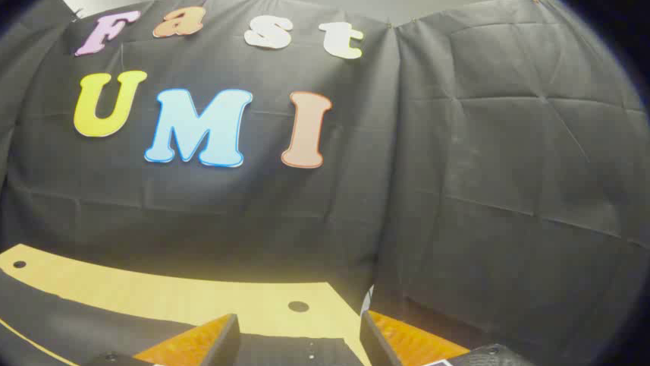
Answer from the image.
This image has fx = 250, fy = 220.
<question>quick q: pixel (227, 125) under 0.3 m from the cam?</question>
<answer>no</answer>
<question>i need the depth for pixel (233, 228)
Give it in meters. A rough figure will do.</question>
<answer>I'd say 0.74 m.</answer>
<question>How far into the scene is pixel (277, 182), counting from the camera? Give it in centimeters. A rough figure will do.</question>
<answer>Roughly 81 cm from the viewpoint.</answer>
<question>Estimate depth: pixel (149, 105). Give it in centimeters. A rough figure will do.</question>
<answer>That's 63 cm.</answer>
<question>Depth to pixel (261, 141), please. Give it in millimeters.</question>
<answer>Somewhere near 783 mm.</answer>
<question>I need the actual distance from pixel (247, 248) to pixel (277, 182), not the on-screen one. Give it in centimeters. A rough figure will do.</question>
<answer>roughly 28 cm</answer>
